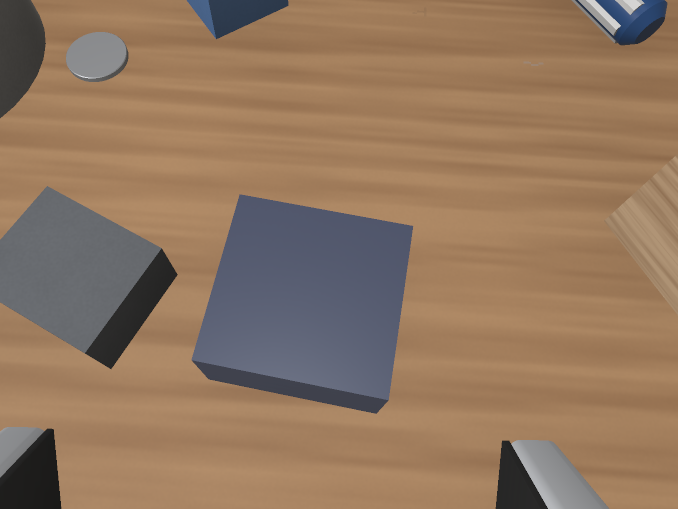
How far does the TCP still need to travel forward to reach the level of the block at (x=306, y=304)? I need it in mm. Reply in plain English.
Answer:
Only counting the approach direction, the block at (x=306, y=304) is forward of the fingertip plane by 11 mm.
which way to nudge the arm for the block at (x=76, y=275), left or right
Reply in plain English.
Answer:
Measured against the claw, the block at (x=76, y=275) lies left.
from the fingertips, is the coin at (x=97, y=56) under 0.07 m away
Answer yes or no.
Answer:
No.
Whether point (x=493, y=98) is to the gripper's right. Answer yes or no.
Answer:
Yes.
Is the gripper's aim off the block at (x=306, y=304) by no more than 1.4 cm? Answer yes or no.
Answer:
No.
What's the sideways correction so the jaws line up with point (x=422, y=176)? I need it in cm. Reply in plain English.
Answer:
The arm's lateral step to align the jaws with point (x=422, y=176) is 4 cm right.
